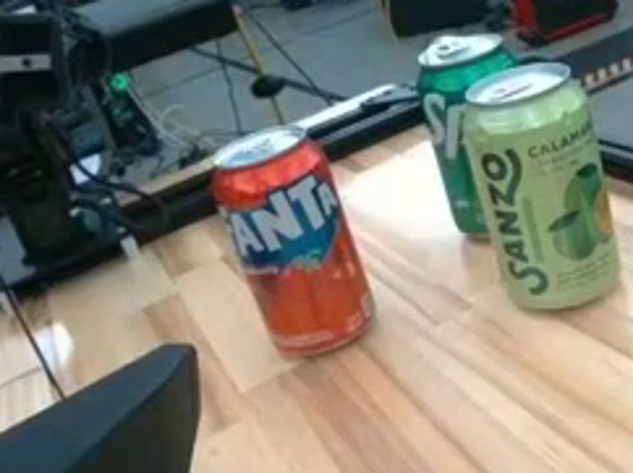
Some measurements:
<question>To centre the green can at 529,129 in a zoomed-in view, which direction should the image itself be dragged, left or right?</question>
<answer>Left</answer>
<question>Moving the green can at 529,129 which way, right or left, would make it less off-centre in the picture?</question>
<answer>Left</answer>
